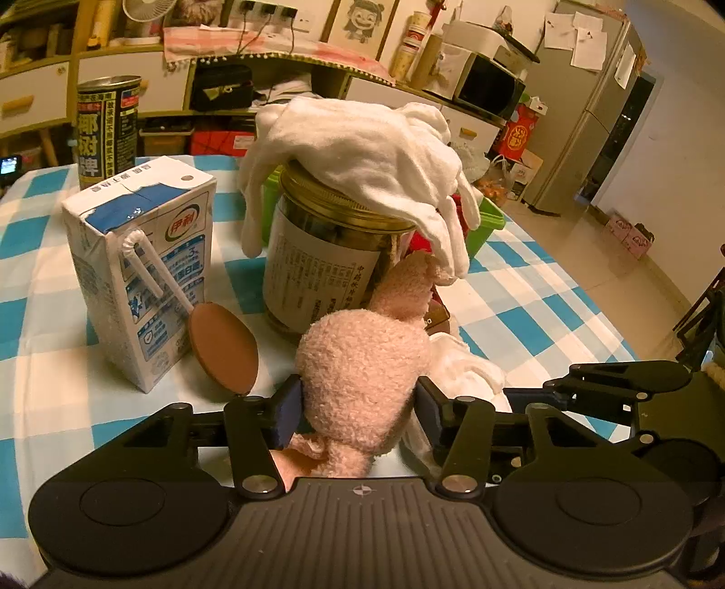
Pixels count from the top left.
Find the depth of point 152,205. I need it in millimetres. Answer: 108 millimetres.
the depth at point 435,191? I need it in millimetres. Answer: 141 millimetres.
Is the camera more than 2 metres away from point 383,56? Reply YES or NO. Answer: NO.
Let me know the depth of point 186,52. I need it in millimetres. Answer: 670 millimetres.
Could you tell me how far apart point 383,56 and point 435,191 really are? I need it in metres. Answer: 1.52 metres.
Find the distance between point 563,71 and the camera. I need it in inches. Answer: 54 inches.
